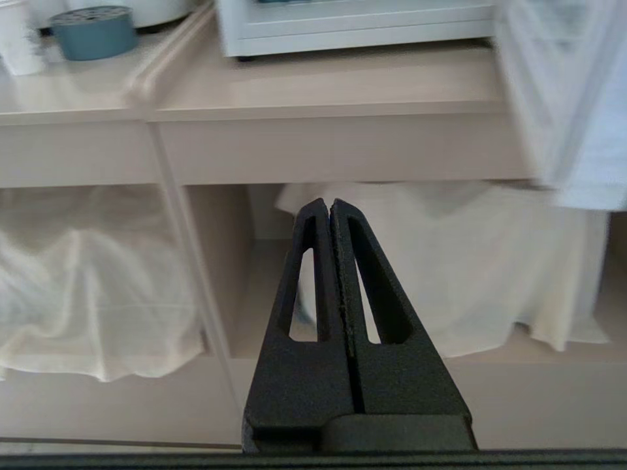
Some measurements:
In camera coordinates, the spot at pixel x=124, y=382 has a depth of 84.5 cm.
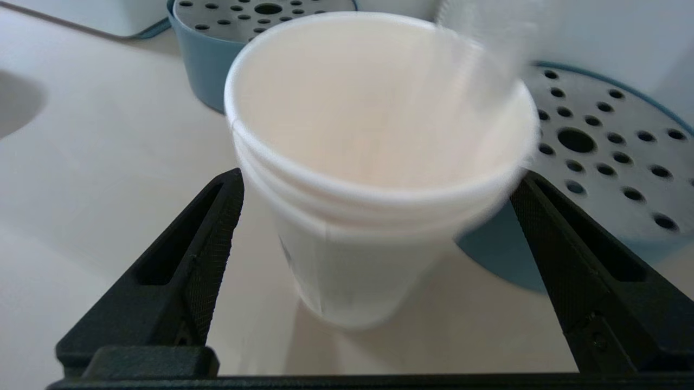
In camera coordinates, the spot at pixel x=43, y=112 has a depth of 23.0 cm.
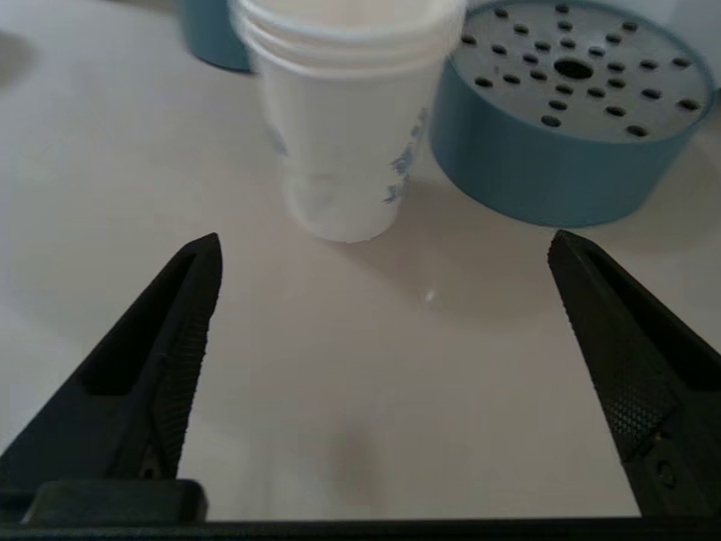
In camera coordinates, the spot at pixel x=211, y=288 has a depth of 11.6 cm.
